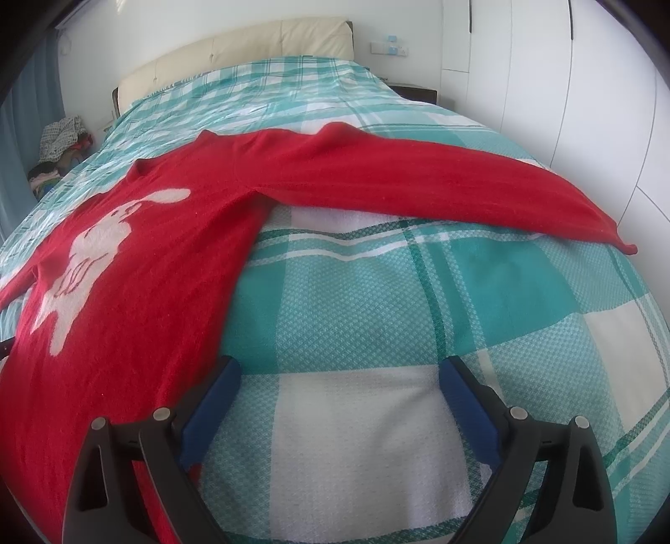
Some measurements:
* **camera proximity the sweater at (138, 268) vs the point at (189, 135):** sweater at (138, 268)
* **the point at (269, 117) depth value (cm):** 39.7
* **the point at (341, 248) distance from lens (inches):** 6.0
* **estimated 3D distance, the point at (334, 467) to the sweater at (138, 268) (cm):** 16.7
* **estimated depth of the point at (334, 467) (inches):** 2.9
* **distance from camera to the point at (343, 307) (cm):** 12.0
